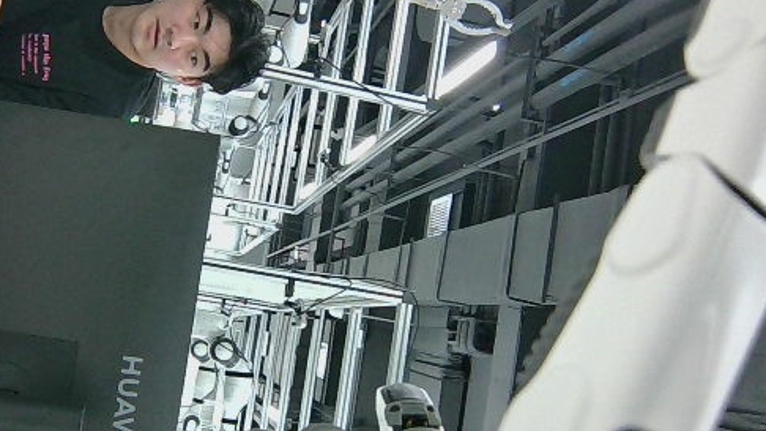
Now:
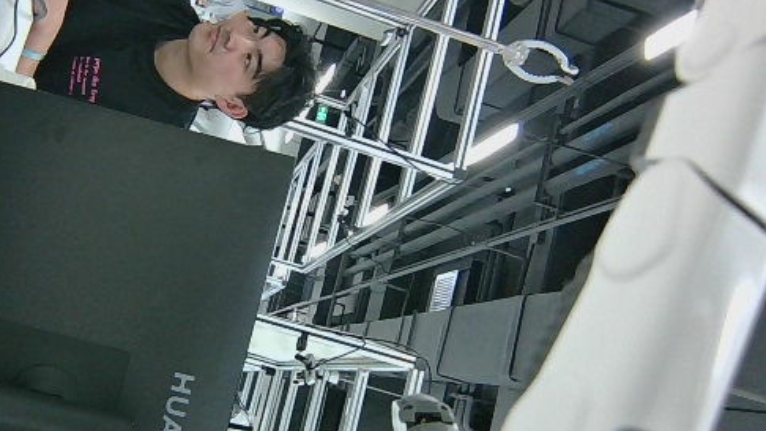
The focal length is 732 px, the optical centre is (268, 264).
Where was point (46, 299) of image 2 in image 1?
out of view
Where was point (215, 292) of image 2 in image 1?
[154, 276]
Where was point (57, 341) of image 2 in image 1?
[7, 339]
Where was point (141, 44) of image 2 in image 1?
[88, 15]
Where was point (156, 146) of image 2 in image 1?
[82, 138]
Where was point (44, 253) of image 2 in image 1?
out of view
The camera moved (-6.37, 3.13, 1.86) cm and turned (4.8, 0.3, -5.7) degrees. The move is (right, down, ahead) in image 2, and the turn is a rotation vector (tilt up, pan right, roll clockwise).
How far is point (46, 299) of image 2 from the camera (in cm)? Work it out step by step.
Same point in image 1: out of view, so can't triangulate
Estimated depth ~ 63.2 cm
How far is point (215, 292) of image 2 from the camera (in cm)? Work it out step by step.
Same point in image 1: (154, 276)
Lens distortion: small
With the camera's turn undone = (154, 276) rotated by (-4.8, -0.3, 5.7) degrees = (146, 326)
Disparity in x = 146 - 215 = -69 px
Pixels from centre = 146 - 268 = -122 px
Depth = (focal length * move right - pixels from centre * move ahead) / disparity = (732 * (-6.37) - (-122) * 1.86) / (-69) = (-4662.84 - (-226.92)) / (-69) = -4435.92 / (-69) = 64.3 cm
